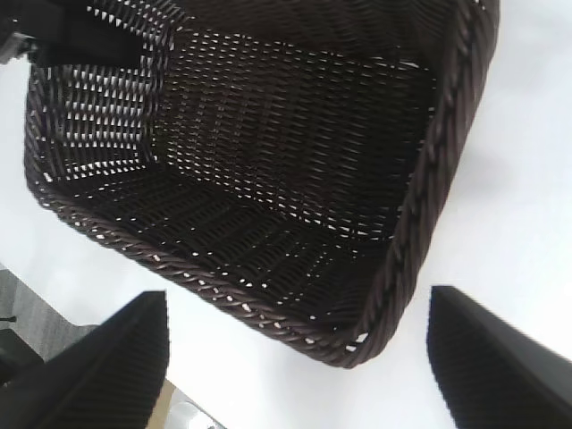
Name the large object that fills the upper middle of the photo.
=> a dark brown woven basket
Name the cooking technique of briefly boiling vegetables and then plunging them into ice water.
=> blanching
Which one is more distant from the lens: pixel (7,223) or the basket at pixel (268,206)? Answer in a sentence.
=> Between pixel (7,223) and the basket at pixel (268,206), the one lying at greater depth is pixel (7,223).
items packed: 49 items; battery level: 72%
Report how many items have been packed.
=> 49 items
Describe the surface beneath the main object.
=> It is a plain, smooth white surface.
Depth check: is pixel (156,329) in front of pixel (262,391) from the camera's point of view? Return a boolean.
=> True
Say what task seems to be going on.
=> The gripper seems to be reaching into or taking hold of an empty woven container.
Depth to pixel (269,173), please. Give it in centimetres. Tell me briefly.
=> The depth of pixel (269,173) is 34.7 cm.
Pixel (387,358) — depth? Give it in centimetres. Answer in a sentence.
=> The estimated depth of pixel (387,358) from the camera is 29.8 cm.
